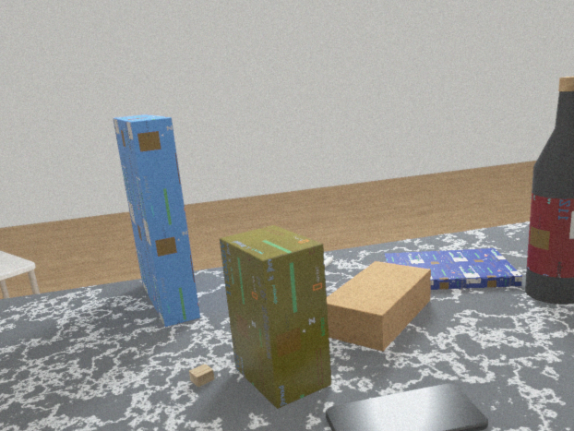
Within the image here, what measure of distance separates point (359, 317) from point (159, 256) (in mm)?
289

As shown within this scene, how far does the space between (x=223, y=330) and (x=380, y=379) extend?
0.791 feet

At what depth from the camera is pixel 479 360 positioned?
0.575 m

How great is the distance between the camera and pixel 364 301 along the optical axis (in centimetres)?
63.7

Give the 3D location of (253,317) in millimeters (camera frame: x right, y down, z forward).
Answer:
(-35, 108, 517)

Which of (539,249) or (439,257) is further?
(439,257)

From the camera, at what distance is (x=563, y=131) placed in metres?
0.660

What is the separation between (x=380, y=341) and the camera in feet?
1.988

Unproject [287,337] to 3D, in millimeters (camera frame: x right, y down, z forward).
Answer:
(0, 124, 503)

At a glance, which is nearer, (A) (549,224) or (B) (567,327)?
(B) (567,327)

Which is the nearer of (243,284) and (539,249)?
(243,284)

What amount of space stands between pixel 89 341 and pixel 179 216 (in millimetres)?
220

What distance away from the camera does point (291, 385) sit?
20.36 inches

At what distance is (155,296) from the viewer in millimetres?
752

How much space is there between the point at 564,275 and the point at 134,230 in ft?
2.164

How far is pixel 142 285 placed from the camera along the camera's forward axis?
0.886 m

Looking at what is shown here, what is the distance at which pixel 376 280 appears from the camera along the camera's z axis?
70.1 centimetres
